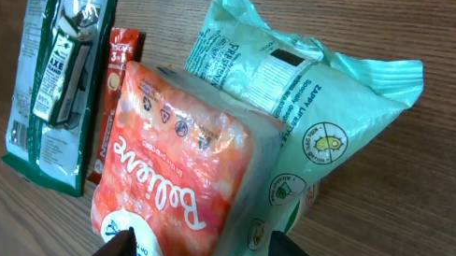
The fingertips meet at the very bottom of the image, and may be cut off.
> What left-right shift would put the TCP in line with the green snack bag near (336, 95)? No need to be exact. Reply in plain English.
Roughly 4 centimetres right.
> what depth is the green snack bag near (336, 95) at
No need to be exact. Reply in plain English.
That's 9 centimetres.
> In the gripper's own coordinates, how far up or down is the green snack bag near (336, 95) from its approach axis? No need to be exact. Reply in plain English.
The gripper should go 4 centimetres up.
